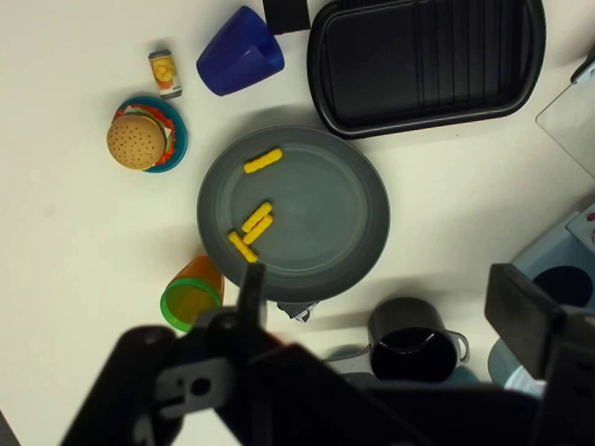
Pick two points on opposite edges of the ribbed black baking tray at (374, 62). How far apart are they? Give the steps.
Physical span ≈ 26.0 cm
Opposite edges: (307, 69), (540, 69)
Span in pixels = 540 − 307 = 233 px
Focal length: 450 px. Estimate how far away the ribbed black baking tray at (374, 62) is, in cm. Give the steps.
Depth = focal length × physical span ÷ span in pixels = 450 × 26.0 ÷ 233 = 50.2 cm
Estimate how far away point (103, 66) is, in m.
0.564
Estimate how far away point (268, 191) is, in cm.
61.2
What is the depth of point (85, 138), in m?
0.605
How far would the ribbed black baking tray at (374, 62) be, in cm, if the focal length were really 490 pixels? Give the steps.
Depth = focal length × physical span ÷ span in pixels = 490 × 26.0 ÷ 233 = 54.7 cm
